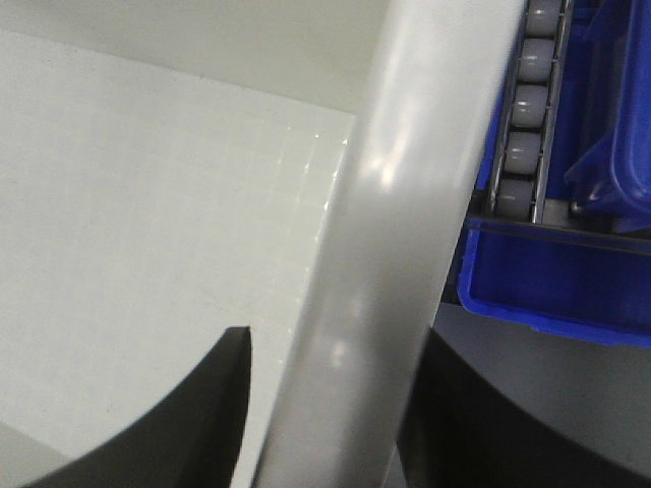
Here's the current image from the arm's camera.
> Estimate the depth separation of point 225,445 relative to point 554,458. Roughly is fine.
About 2 cm
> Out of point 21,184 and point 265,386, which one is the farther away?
Point 21,184
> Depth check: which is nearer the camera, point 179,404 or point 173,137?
Point 179,404
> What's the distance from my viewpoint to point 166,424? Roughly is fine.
About 8 cm
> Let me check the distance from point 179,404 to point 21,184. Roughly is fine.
About 32 cm
